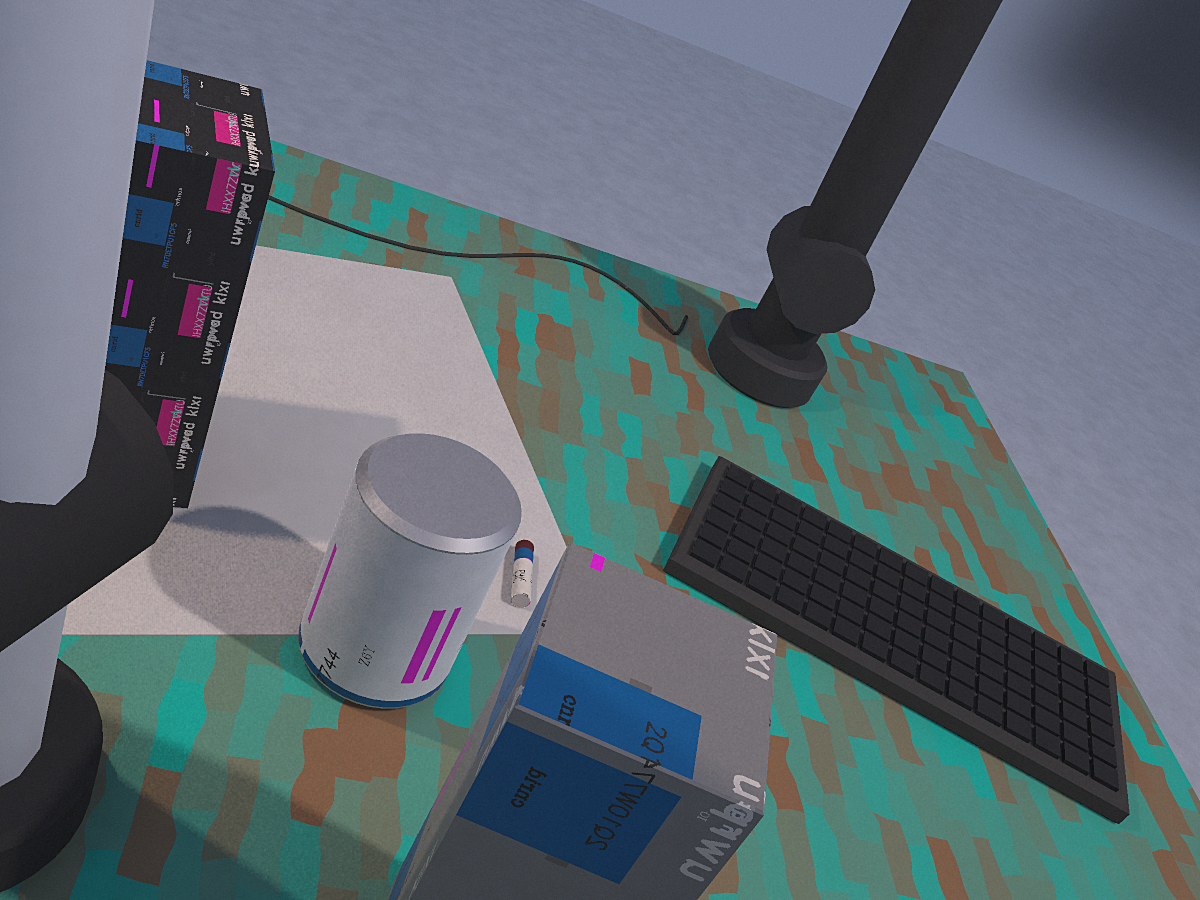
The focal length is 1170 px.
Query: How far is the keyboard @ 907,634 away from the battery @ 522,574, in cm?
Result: 24.9 centimetres
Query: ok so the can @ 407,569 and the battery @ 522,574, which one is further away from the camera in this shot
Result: The battery
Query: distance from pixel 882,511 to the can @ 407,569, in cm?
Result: 46.5 centimetres
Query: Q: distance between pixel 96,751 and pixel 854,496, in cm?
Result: 56.5 centimetres
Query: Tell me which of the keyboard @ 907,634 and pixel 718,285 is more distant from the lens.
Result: Pixel 718,285
